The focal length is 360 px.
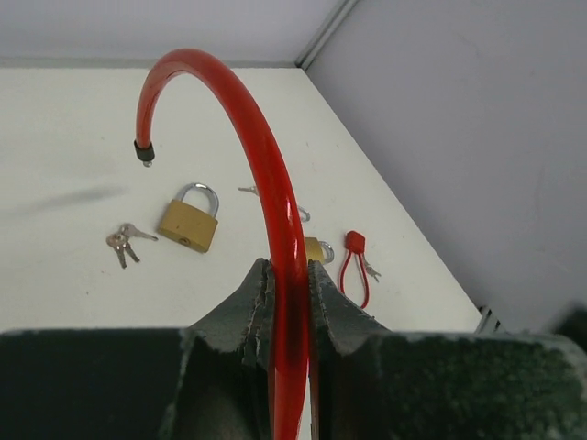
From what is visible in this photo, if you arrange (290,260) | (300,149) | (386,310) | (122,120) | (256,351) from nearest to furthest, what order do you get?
(256,351), (290,260), (122,120), (386,310), (300,149)

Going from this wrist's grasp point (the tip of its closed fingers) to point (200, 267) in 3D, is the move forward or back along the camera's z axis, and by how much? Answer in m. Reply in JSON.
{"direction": "forward", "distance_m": 0.304}

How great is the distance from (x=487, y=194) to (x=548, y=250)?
156mm

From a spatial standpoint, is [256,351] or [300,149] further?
[300,149]

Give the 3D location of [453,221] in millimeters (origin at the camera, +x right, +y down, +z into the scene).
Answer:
(353, -5, 791)

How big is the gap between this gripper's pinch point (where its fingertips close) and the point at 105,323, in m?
0.300

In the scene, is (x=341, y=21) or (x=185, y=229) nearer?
(x=185, y=229)

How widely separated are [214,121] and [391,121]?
41.4cm

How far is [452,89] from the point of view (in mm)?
710

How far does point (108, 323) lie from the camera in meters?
0.365

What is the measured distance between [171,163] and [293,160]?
236 millimetres

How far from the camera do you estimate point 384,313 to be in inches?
23.65

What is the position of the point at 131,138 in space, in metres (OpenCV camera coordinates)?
(-0.223, -0.117, 0.492)

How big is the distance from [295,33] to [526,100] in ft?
1.568

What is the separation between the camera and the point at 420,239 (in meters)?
0.777

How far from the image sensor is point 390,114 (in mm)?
803

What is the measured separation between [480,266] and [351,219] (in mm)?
338

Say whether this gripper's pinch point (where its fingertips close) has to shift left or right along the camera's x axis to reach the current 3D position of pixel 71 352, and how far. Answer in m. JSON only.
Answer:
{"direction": "left", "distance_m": 0.021}

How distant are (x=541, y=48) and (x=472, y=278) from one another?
468 millimetres

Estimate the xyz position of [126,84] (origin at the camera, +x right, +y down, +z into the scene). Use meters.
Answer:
(-0.251, -0.207, 0.532)

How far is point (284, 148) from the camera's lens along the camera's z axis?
0.669 metres

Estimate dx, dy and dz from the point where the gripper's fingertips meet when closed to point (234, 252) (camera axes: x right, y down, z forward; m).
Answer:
(-0.082, 0.022, 0.344)

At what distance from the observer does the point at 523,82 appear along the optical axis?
636 mm

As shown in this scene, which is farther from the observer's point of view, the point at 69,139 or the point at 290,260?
the point at 69,139

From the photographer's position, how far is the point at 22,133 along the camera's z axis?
1.346 ft

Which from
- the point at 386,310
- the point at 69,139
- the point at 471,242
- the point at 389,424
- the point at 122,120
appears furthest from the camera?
the point at 471,242

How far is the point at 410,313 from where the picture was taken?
0.639 meters
